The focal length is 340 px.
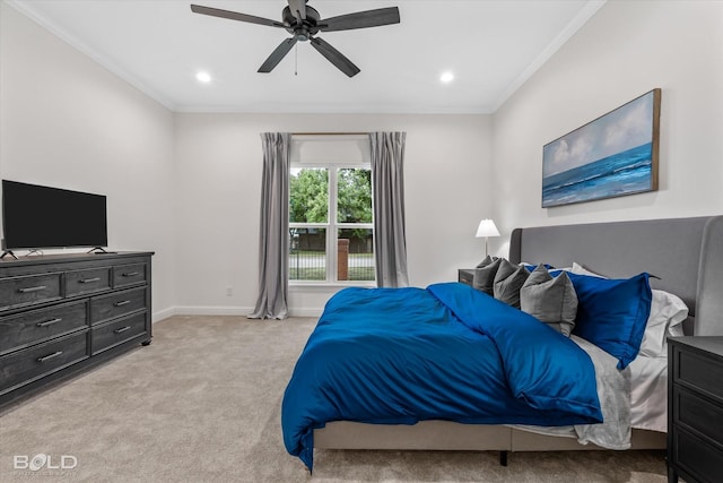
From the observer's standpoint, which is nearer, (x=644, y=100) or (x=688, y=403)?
(x=688, y=403)

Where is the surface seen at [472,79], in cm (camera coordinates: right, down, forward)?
(126, -183, 385)

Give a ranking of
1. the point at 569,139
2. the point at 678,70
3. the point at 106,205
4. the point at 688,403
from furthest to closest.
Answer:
1. the point at 106,205
2. the point at 569,139
3. the point at 678,70
4. the point at 688,403

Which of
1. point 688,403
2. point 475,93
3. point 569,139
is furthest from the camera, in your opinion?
point 475,93

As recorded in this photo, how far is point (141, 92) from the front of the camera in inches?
161

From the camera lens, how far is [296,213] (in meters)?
4.88

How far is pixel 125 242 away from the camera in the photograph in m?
3.85

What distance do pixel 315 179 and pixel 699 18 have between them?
392cm

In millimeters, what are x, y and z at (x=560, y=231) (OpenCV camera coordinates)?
(1673, -85, 2852)

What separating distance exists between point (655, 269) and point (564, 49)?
2.16 meters

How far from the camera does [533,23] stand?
9.35ft

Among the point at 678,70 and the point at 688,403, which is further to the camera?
the point at 678,70

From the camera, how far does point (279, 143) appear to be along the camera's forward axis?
4.65 meters

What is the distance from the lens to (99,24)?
2.91m

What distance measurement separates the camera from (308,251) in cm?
489

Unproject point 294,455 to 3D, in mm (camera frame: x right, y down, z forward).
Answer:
(-307, 975, 1553)

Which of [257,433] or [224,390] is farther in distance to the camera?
[224,390]

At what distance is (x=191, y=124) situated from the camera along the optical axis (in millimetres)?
4730

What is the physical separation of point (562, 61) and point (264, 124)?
11.7ft

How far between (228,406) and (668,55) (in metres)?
3.49

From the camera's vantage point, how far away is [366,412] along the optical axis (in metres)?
1.58

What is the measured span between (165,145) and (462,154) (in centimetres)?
403

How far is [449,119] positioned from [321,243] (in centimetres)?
248
